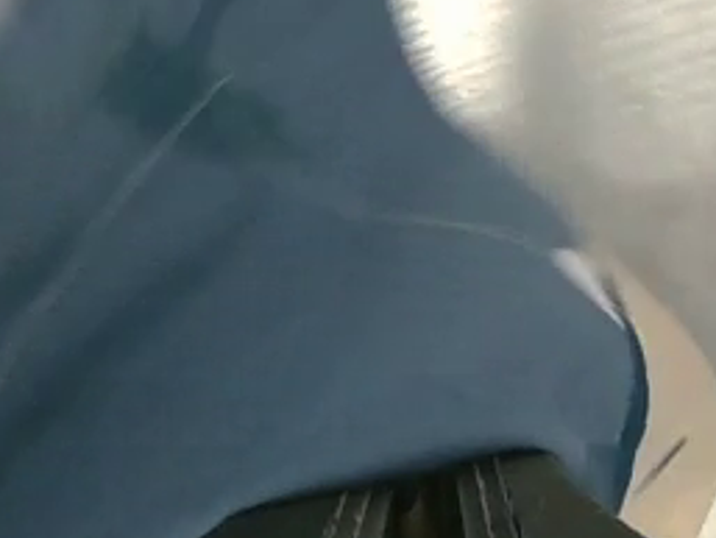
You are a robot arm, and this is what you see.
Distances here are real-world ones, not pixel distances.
Please estimate how far the spot at (697, 422) lies from the spot at (714, 15). Roughly is fine. -> about 8 centimetres
Q: distance between the spot at (622, 12) and the spot at (695, 458)? Roughly is fine. -> about 9 centimetres
Check whether the distance from the camera to the spot at (644, 210) is below 30 centimetres. -> yes
